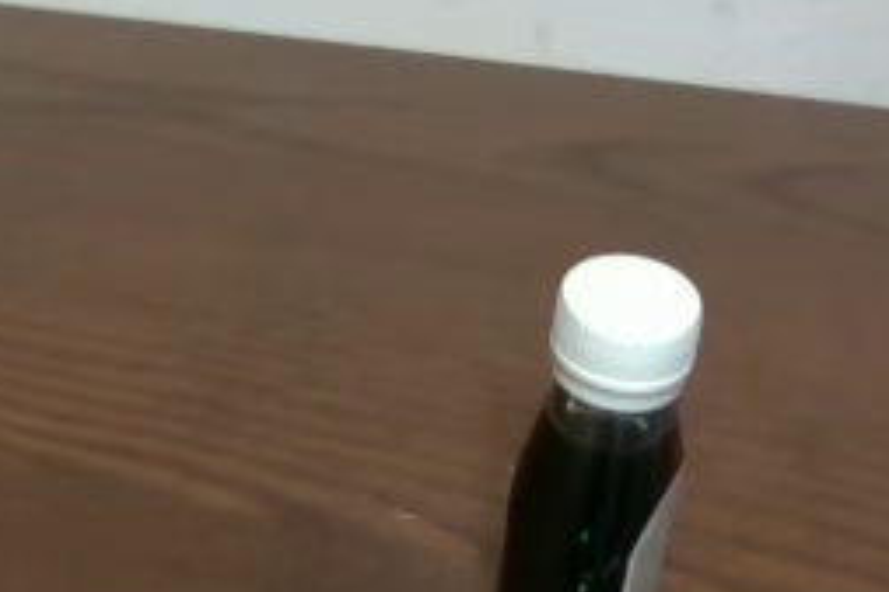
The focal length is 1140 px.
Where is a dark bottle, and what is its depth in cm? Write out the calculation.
Pixel: (596, 471)
Endpoints: (516, 467), (676, 502)
Size in pixels = √((676 - 516)² + (502 - 467)²) = 164 px
Physical size ≈ 3.6 cm
Depth = focal length · physical size / size in pixels = 1140 · 3.6 / 164 = 25.0 cm
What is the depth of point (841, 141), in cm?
54.9
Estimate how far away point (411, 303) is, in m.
0.427
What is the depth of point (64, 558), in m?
0.318
